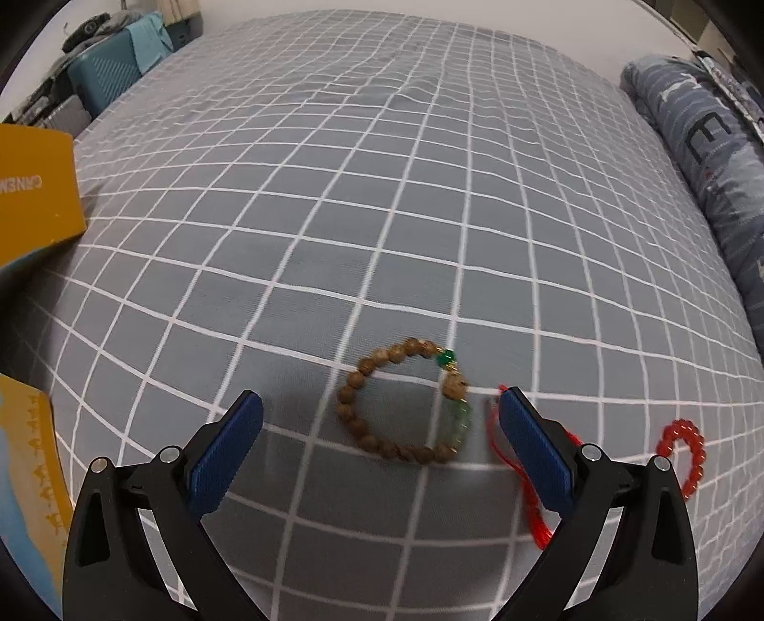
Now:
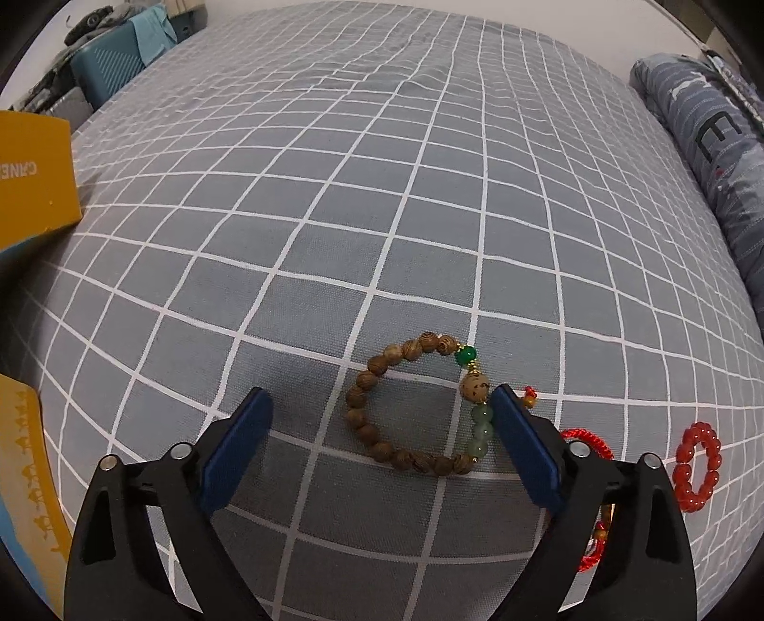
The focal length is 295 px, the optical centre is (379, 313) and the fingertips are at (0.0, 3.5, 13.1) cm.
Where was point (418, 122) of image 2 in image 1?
[406, 136]
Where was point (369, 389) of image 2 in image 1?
[359, 388]
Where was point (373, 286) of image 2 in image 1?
[361, 296]
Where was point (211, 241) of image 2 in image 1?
[214, 256]
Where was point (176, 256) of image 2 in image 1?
[182, 269]
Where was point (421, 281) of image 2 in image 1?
[405, 291]
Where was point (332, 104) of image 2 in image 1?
[325, 119]
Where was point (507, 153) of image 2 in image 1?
[491, 165]
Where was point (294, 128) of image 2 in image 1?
[289, 145]
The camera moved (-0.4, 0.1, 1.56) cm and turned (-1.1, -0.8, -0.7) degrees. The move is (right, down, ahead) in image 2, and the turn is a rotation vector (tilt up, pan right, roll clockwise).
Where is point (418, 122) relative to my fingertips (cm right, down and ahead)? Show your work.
Match in image 1: (406, 136)
Lens distortion: too large to triangulate
Depth by eye ~ 22.4 cm
Right of the camera ~ 3.5 cm
Down from the camera ~ -17.4 cm
Offset = (right, down, depth) - fingertips = (3.5, -17.4, 22.4) - (0.0, 3.5, 13.1) = (3.5, -20.9, 9.3) cm
Between the fingers? no
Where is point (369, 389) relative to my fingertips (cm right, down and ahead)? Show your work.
Match in image 1: (359, 388)
Lens distortion: small
With the camera's turn undone = (359, 388) rotated by (1.1, 0.8, 0.7) degrees = (362, 382)
Parallax in x = 362 - 369 = -7 px, too small to triangulate
Depth by eye ~ 11.2 cm
Right of the camera = (x - centre x) * depth / focal length = (369 - 379) * 11.2 / 295 = -0.4 cm
Down from the camera = (y - centre y) * depth / focal length = (389 - 313) * 11.2 / 295 = 2.9 cm
Offset = (right, down, depth) - fingertips = (-0.4, 2.9, 11.2) - (0.0, 3.5, 13.1) = (-0.4, -0.6, -1.9) cm
Between the fingers? yes
